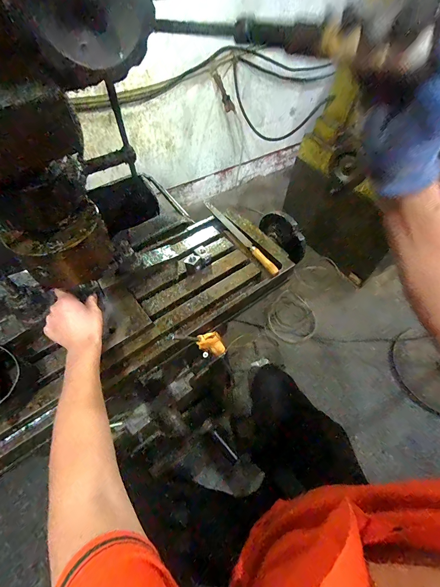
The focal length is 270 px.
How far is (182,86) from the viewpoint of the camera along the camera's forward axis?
1446 millimetres

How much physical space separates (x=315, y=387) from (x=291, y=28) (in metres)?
2.031

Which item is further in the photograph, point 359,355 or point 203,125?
point 203,125

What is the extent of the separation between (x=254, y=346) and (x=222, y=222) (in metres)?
0.730

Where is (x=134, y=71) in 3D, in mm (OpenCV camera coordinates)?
(-400, -1038, 1281)

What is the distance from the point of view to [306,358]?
1.437 meters

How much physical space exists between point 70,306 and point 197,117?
160.3cm

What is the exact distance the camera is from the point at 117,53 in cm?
22.3

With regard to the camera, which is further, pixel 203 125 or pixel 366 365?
pixel 203 125

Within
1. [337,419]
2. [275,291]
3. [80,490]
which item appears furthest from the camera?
[275,291]

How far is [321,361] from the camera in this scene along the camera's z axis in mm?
1435

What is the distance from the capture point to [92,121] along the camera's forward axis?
4.313ft

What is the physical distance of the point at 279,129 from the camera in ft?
6.994

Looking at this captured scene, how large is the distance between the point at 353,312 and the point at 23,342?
1.564 m

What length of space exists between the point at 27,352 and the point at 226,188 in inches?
78.96

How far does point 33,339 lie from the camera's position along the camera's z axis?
465mm

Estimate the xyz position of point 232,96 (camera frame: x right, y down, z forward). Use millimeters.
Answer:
(75, -1150, 1598)

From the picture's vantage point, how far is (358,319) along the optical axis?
5.151 feet

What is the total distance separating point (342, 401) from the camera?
135.6cm

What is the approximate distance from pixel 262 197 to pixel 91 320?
186.7 cm

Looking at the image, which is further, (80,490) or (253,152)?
(253,152)

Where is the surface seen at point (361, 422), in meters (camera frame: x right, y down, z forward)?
(0.675, 0.614, 1.311)

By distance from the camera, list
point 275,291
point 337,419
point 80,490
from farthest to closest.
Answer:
1. point 275,291
2. point 337,419
3. point 80,490
